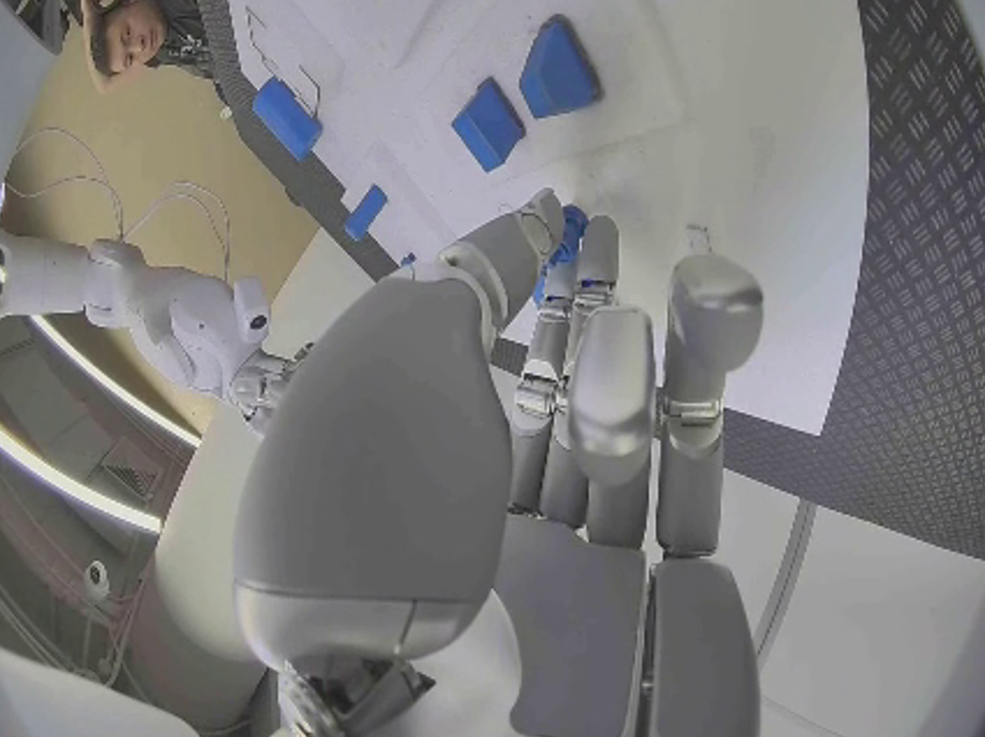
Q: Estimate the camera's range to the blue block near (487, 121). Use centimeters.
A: 10.4 cm
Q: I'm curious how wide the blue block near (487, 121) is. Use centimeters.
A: 2.1 cm
